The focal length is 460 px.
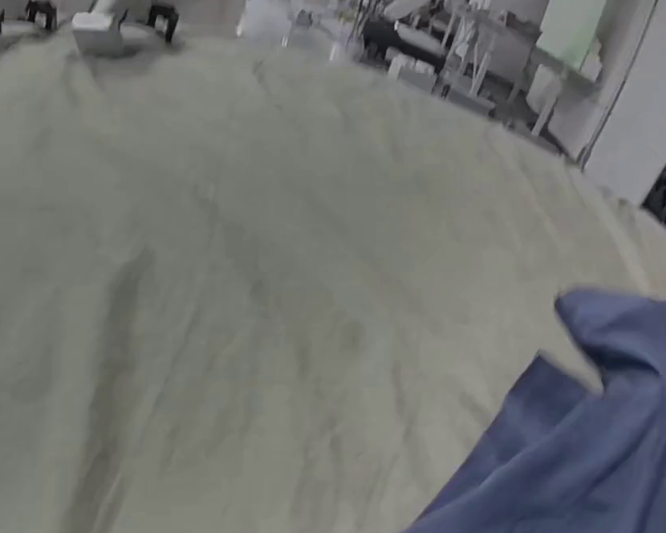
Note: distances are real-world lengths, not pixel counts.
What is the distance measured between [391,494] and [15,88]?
0.56 meters

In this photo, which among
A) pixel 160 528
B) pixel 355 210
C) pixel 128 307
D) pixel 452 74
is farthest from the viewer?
pixel 452 74

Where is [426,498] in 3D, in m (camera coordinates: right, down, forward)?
(0.054, 0.111, 0.211)

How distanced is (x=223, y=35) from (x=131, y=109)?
0.51 m

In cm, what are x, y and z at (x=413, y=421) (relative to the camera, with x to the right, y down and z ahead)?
(4.8, 8.2, 24.5)

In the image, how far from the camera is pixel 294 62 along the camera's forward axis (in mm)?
791

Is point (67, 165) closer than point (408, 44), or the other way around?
point (67, 165)

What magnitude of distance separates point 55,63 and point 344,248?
0.49 meters

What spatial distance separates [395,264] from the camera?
1.172ft

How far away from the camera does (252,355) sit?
236 mm

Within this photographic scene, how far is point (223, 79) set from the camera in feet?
1.95

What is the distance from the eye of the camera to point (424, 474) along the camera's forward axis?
221mm

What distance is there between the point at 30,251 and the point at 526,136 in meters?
4.07

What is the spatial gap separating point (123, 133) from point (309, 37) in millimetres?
4097

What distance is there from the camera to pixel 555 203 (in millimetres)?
697

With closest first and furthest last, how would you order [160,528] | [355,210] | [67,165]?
[160,528] < [67,165] < [355,210]

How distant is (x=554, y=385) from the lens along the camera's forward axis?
31.2 centimetres

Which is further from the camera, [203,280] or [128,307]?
[203,280]

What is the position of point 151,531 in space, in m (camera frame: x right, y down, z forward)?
(-0.067, 0.105, 0.148)

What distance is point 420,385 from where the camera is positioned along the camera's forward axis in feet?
0.88

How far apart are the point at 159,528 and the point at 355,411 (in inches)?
4.67

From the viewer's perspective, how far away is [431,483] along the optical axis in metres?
0.22

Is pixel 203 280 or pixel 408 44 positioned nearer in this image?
pixel 203 280
